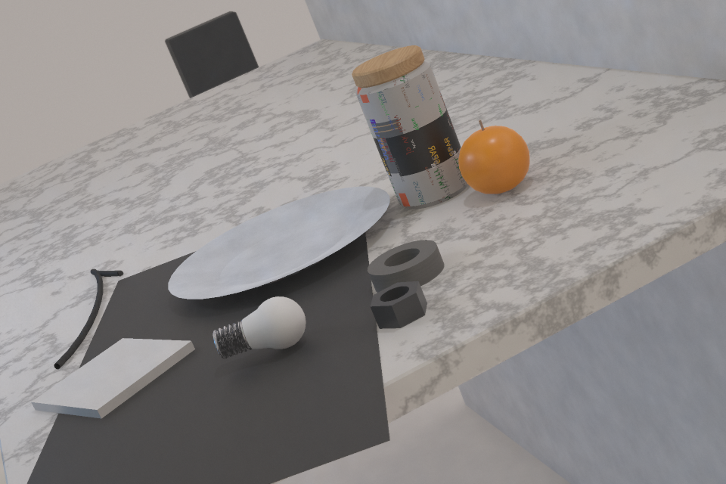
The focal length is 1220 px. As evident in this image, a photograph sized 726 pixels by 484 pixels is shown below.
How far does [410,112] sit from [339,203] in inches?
6.39

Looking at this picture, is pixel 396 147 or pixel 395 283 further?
pixel 396 147

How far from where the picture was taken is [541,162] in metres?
1.19

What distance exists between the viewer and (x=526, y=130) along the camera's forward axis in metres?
1.31

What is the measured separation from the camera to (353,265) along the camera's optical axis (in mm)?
1120

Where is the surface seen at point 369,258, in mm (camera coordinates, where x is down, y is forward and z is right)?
(15, 1123, 6)

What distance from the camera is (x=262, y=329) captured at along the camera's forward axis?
0.97 m

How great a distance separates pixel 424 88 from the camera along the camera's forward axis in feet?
3.81

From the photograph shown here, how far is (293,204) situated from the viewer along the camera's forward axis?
1324 millimetres

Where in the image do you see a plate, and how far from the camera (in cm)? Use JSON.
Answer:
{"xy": [278, 243], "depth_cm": 125.6}

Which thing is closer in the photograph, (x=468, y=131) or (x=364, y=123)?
(x=468, y=131)

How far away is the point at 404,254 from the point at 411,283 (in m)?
0.09

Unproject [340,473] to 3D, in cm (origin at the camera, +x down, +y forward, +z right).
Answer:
(50.0, 264.6, -4.8)

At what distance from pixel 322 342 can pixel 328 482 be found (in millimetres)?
1709

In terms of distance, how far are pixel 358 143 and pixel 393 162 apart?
36.0cm

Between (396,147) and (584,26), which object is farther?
(584,26)

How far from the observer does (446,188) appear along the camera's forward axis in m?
1.18

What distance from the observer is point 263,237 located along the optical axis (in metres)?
1.29
